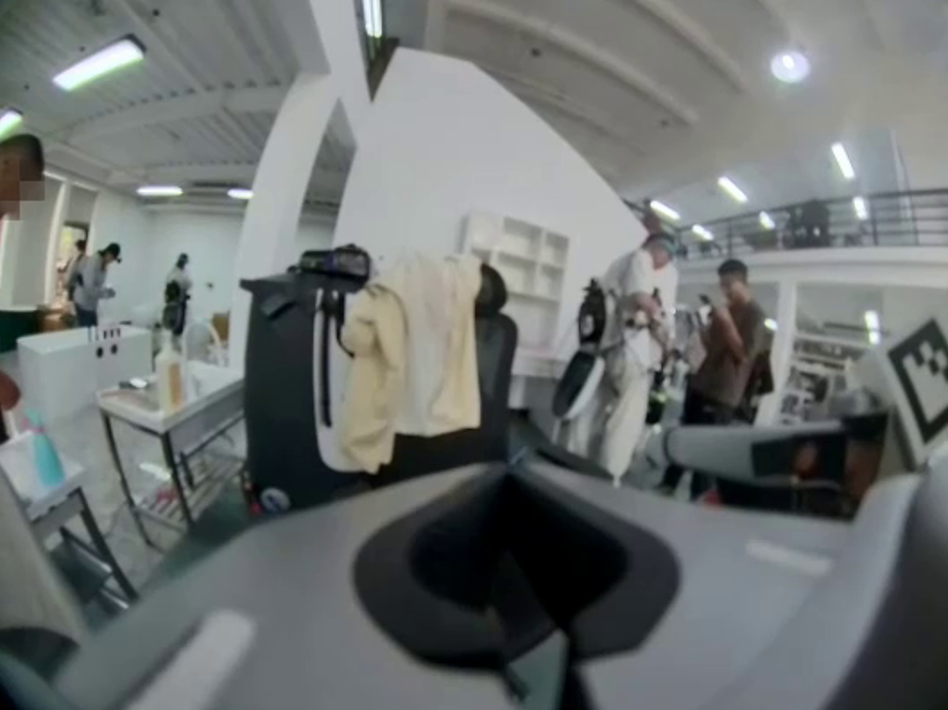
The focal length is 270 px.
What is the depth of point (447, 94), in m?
2.183
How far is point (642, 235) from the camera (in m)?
3.042
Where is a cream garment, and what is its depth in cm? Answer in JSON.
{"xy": [407, 332], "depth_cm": 60.9}
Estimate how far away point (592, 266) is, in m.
2.836
